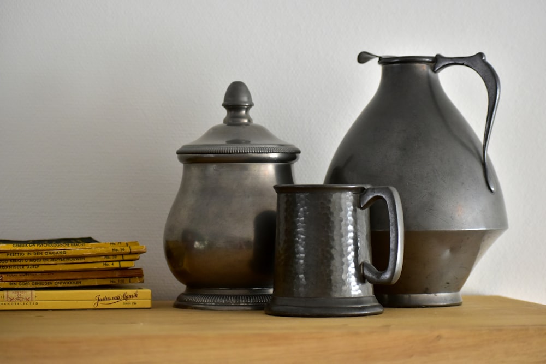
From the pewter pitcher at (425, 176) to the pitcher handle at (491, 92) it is twelve centimetres.
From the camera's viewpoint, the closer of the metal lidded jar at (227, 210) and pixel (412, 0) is the metal lidded jar at (227, 210).
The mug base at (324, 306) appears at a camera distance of eighty-nine centimetres.
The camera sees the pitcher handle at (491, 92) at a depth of ninety-nine centimetres.
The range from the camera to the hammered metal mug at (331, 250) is ninety centimetres.
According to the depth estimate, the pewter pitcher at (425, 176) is ninety-five centimetres from the camera.
